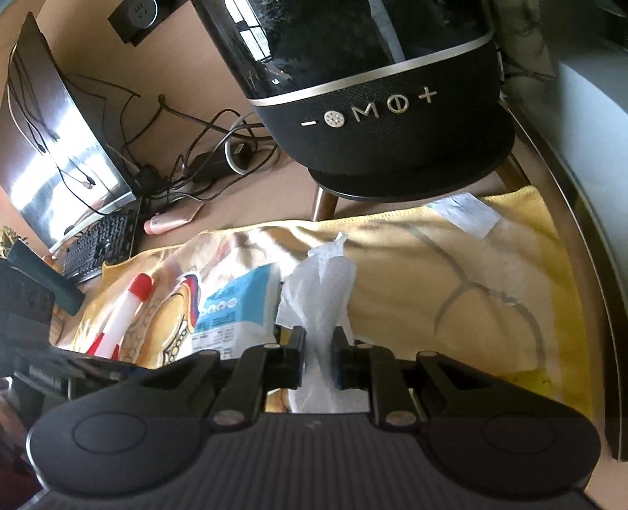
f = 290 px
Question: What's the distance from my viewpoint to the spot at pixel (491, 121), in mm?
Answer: Approximately 158 mm.

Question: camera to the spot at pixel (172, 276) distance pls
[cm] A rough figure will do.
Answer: 36 cm or so.

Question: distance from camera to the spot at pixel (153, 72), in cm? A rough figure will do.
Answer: 36 cm from the camera.

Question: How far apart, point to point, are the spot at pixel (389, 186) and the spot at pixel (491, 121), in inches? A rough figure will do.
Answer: Around 4 in.

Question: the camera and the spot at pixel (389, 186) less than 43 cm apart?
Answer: yes

